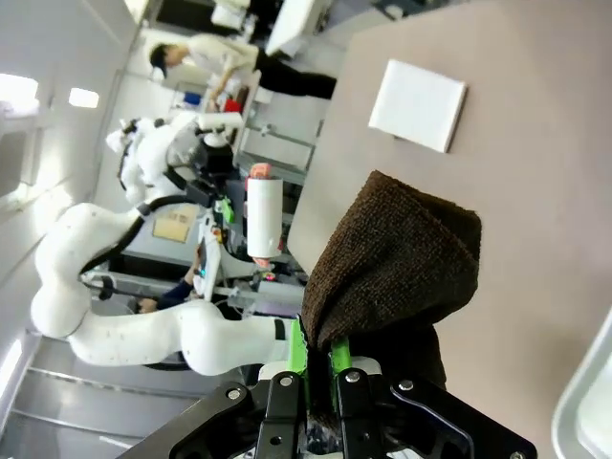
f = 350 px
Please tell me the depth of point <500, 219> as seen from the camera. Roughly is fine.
0.36m
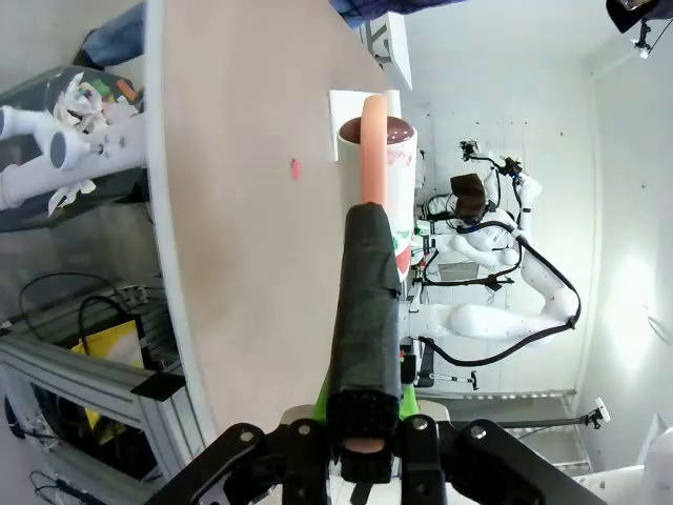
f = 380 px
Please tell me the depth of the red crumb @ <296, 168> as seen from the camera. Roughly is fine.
0.40m
